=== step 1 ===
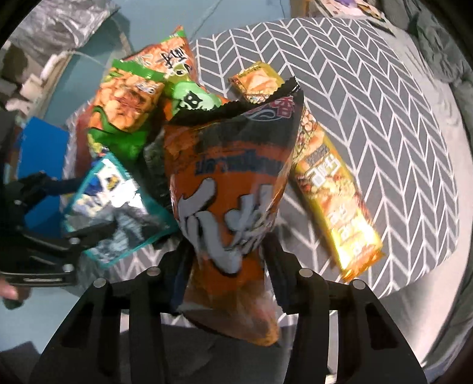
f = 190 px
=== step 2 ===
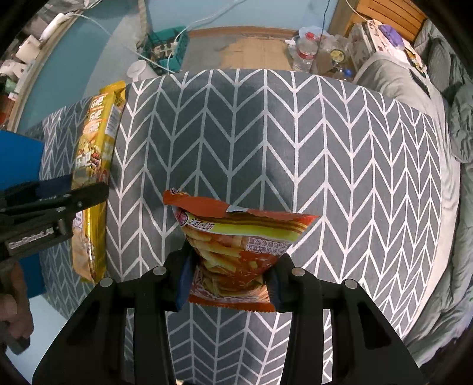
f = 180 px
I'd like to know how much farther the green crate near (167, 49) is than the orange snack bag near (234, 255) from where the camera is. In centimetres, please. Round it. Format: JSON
{"value_cm": 74}
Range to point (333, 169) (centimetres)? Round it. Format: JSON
{"value_cm": 14}
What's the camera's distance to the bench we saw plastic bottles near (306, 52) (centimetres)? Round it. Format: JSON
{"value_cm": 62}
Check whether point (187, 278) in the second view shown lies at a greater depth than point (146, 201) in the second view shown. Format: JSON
{"value": false}
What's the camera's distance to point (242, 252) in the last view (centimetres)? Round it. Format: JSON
{"value_cm": 8}
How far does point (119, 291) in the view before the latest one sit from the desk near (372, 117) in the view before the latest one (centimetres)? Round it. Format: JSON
{"value_cm": 23}
